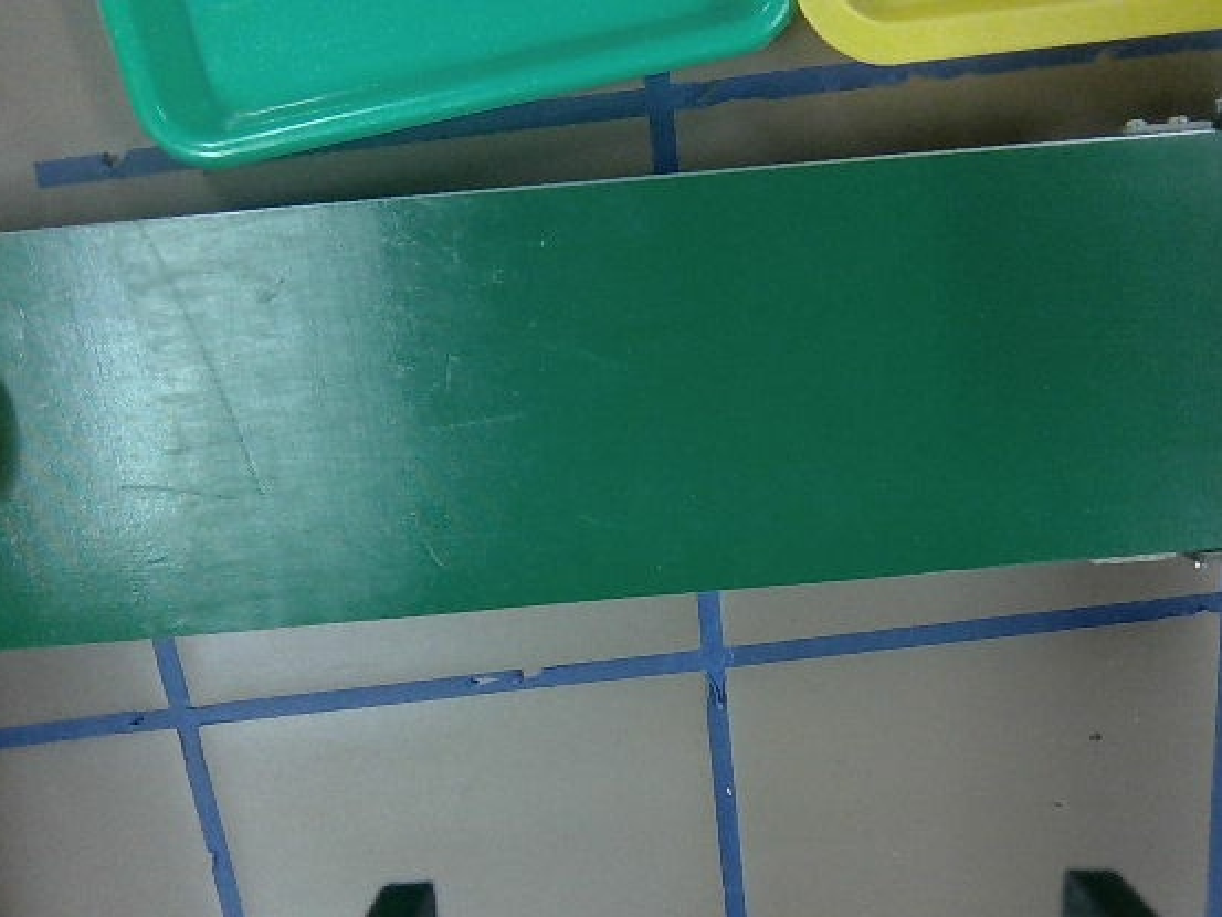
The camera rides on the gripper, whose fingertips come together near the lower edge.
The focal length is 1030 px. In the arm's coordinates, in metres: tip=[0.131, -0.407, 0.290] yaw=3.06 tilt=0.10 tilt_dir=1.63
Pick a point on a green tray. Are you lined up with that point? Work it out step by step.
Green tray: pixel (233, 78)
Spot straight below the gripper: (691, 558)
Offset right in the image ≈ -0.171 m
Offset up in the image ≈ 0.183 m
Image right, in the arm's axes = (cos(yaw), sin(yaw)) = (cos(3.06), sin(3.06)) = (-0.997, 0.082)
Image up, in the arm's axes = (-sin(yaw), cos(yaw)) = (-0.082, -0.997)
Move = offset right · image right + offset up · image up = -0.171 · (-0.997, 0.082) + 0.183 · (-0.082, -0.997) = (0.155, -0.196) m
Goal = tip + move = (0.131, -0.407) + (0.155, -0.196) = (0.286, -0.603) m
Length of the move = √(0.155² + (-0.196)²) = 0.250 m
Lined up (within 0.02 m)? 0.250 ≥ 0.02, so no
